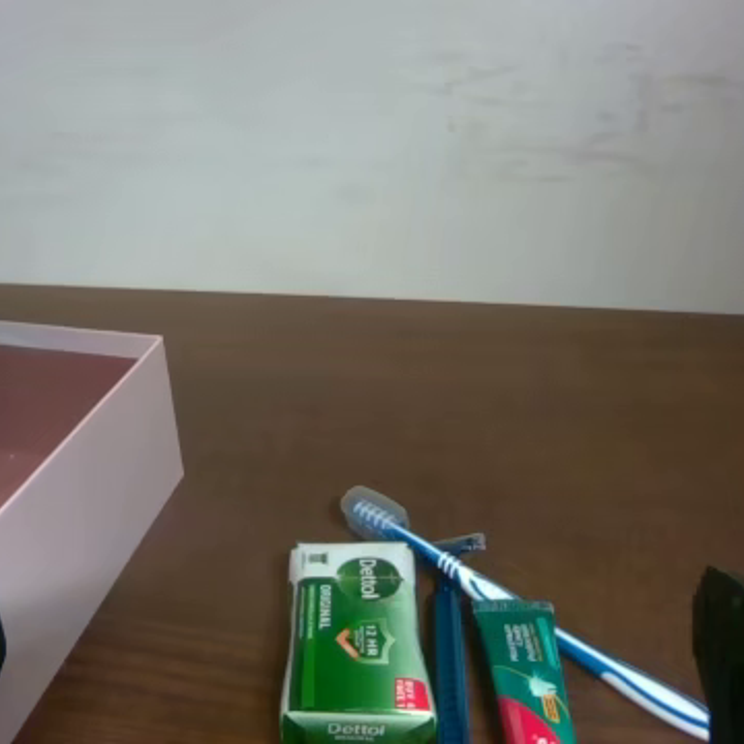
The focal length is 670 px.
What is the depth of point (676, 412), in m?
0.456
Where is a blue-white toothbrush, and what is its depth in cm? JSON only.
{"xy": [377, 517], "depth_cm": 33.3}
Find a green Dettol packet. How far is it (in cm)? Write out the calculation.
Pixel: (358, 699)
Endpoints: (292, 643), (418, 643)
Size in pixels = 418 - 292 = 126 px
True size ~ 4.8 cm
Depth = focal length * true size / size in pixels = 670 * 4.8 / 126 = 25.5 cm
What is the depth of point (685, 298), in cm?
59.3
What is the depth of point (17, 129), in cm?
60.2
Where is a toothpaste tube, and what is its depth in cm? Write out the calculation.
Pixel: (515, 621)
Endpoints: (492, 677), (561, 666)
Size in pixels = sqrt((561 - 492)**2 + (677 - 666)**2) = 70 px
True size ~ 2.7 cm
Depth = focal length * true size / size in pixels = 670 * 2.7 / 70 = 25.8 cm
